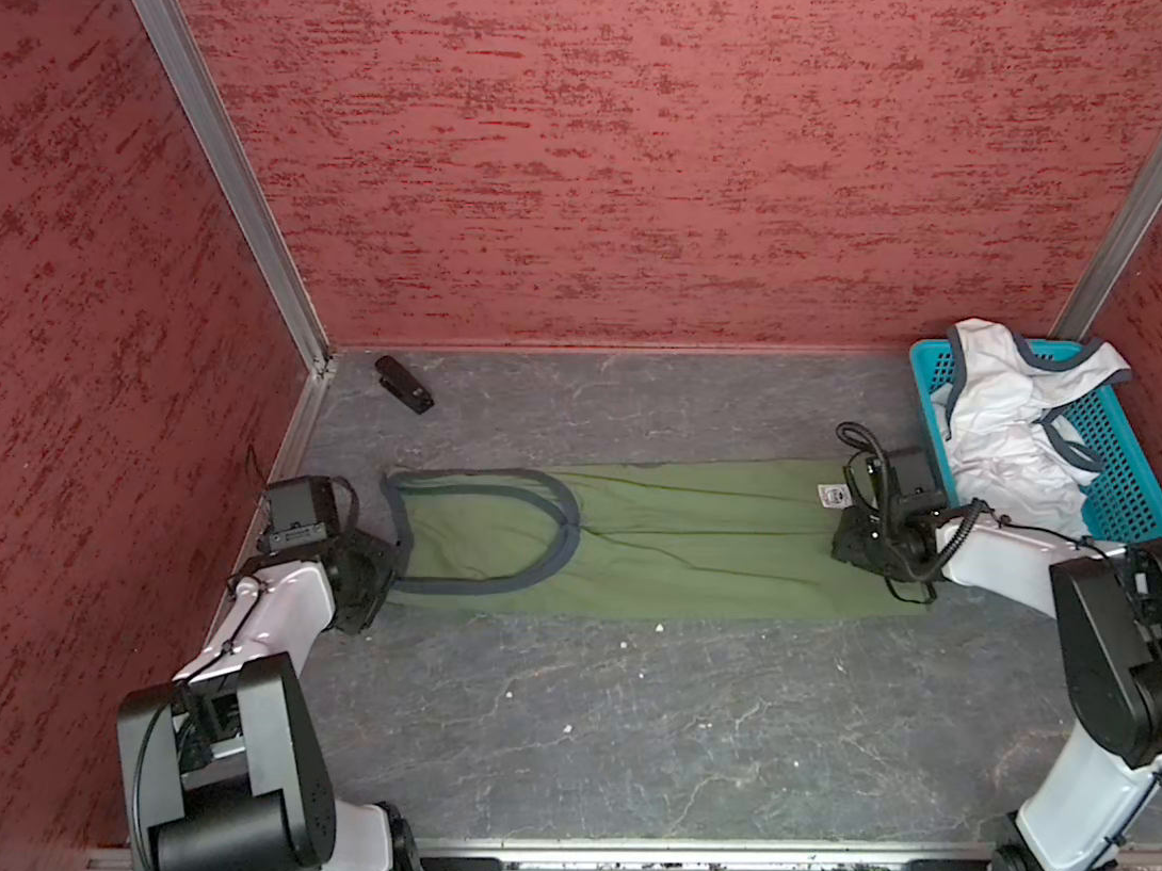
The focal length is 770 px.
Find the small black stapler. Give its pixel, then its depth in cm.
(391, 373), 117.1 cm
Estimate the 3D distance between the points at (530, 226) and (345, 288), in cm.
31.4
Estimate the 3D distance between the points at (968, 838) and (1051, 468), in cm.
47.7
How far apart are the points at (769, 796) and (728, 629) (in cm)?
19.3
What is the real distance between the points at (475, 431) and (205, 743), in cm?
69.5
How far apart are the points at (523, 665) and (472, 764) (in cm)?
11.9
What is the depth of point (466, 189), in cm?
104.0
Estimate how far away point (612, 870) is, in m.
0.78
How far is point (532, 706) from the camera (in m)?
0.88
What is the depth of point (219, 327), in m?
1.01
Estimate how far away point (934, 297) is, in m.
1.19
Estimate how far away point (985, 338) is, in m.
1.10
